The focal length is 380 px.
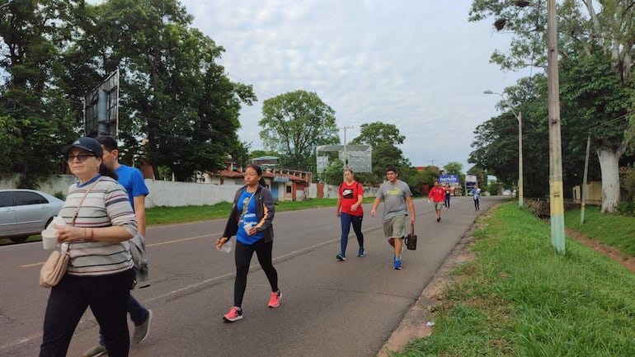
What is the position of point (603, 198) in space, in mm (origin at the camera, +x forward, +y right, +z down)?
(20750, 15707, 1088)

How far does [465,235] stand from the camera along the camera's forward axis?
11.8 meters

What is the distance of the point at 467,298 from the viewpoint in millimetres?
4629

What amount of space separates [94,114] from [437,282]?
16.8 metres

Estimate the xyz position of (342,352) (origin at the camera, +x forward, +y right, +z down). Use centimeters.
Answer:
(344, 23, 158)

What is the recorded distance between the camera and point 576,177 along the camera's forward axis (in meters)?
35.1

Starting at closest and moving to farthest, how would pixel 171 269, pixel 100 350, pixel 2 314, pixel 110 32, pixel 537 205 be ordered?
pixel 100 350 < pixel 2 314 < pixel 171 269 < pixel 110 32 < pixel 537 205

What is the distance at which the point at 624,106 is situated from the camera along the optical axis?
672 inches

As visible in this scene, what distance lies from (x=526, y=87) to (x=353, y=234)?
38004 millimetres

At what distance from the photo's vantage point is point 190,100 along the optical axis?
27.3 m

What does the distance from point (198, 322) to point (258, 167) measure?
71.6 inches

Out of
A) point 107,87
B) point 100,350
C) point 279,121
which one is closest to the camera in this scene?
point 100,350

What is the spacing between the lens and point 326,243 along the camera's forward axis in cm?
985

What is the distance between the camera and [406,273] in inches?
258

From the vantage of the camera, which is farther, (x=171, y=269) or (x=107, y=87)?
(x=107, y=87)

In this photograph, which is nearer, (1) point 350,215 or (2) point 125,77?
(1) point 350,215

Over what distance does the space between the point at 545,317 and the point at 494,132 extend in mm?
39910

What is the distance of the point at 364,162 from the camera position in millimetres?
48562

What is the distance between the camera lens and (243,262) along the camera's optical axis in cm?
414

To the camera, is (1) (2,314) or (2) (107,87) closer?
(1) (2,314)

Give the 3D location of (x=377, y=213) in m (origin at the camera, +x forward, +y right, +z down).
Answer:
(21.50, 3.41, 1.97)

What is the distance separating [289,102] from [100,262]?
204ft

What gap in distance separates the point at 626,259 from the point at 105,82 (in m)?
21.9
